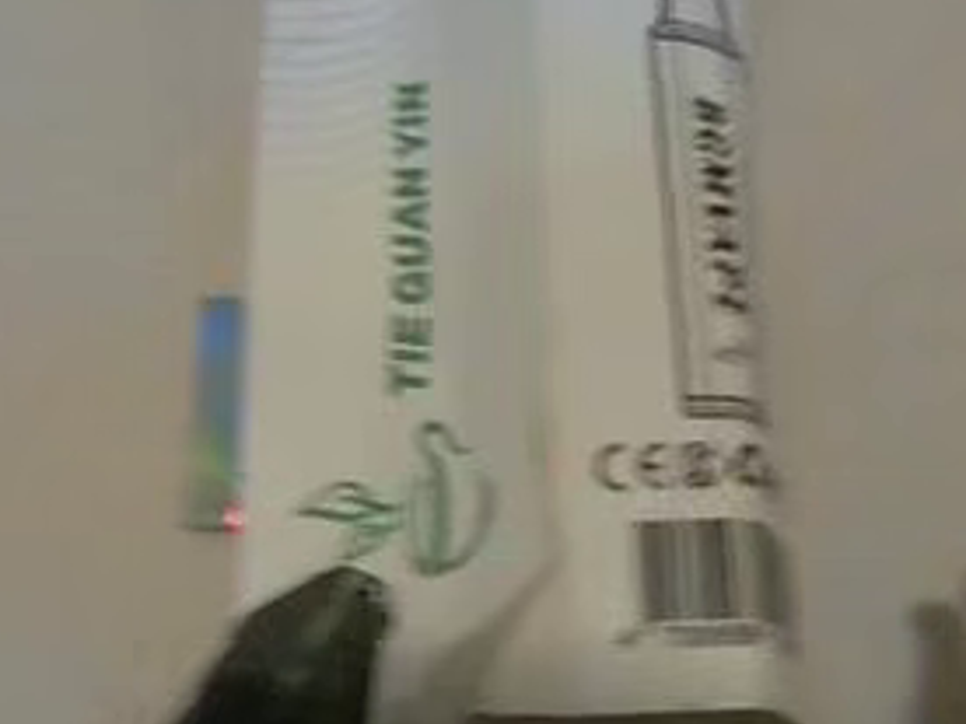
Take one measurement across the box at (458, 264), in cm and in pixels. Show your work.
Physical size ≈ 4.3 cm
Edge pixels: (249, 280), (749, 244)
Size in the image = sqrt((749 - 249)^2 + (280 - 244)^2) = 501 px
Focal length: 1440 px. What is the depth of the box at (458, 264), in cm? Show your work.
Depth = focal length * physical size / size in the image = 1440 * 4.3 / 501 = 12.4 cm
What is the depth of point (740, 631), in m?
0.11
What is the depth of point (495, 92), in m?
0.12
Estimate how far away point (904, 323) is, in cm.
12.3
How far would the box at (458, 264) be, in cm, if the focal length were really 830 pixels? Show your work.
Depth = focal length * physical size / size in the image = 830 * 4.3 / 501 = 7.1 cm
